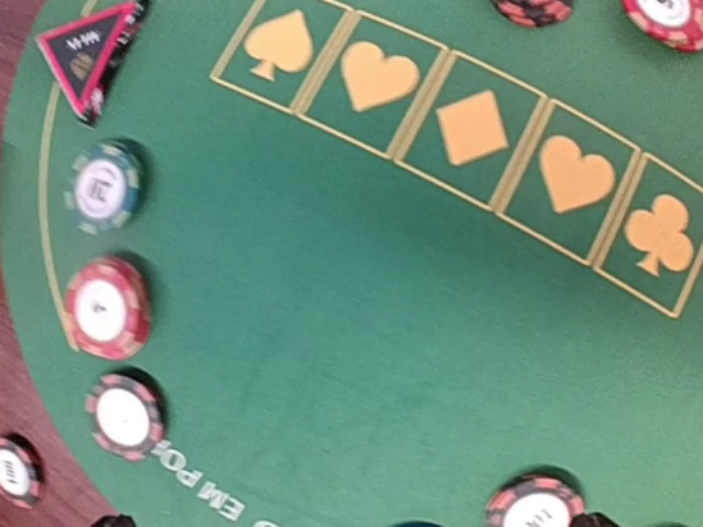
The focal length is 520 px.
Question: If I'm looking through this camera, how far away is the spot at pixel 211,468?
Answer: Roughly 21.0 centimeters

Question: the depth at the spot at pixel 507,276?
Answer: Roughly 19.6 centimeters

Question: the spot at pixel 539,241 further than 9.5 centimeters from cam
Return a boolean.
Answer: True

Question: So how far away from us is the spot at pixel 625,270 in this picture?
Answer: Roughly 18.9 centimeters

Question: What is the depth value of the spot at pixel 90,194?
Answer: Roughly 21.1 centimeters

